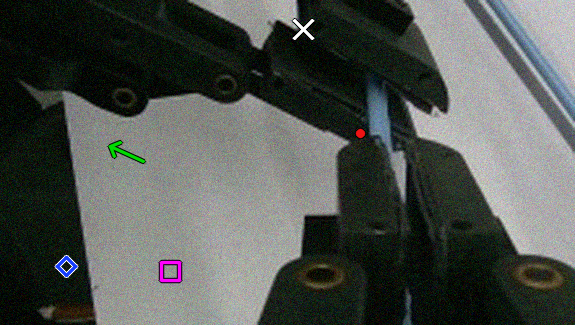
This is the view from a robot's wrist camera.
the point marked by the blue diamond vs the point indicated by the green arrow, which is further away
point marked by the blue diamond
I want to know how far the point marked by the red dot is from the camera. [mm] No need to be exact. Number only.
122
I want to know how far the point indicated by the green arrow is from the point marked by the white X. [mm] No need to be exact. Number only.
116
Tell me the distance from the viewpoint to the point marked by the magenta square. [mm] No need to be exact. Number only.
183
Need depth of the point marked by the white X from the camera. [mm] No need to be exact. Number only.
117
